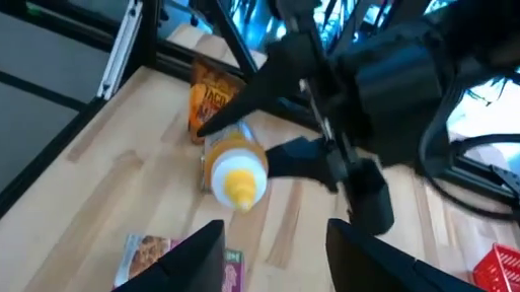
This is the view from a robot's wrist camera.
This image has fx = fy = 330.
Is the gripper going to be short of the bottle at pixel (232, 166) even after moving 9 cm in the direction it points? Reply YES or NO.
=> NO.
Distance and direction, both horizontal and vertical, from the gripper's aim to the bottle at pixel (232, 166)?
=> 2.0 cm left, then 0.7 cm up.
